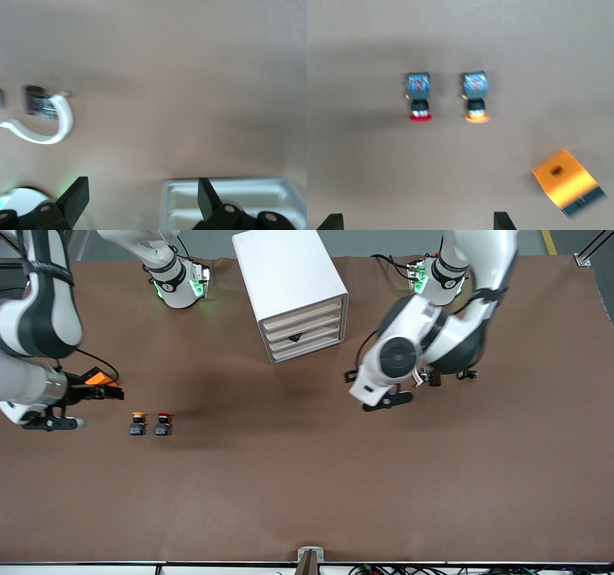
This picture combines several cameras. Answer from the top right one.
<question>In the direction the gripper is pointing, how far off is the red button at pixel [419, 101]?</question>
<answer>254 millimeters.</answer>
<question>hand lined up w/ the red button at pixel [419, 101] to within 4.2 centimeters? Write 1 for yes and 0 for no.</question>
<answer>0</answer>
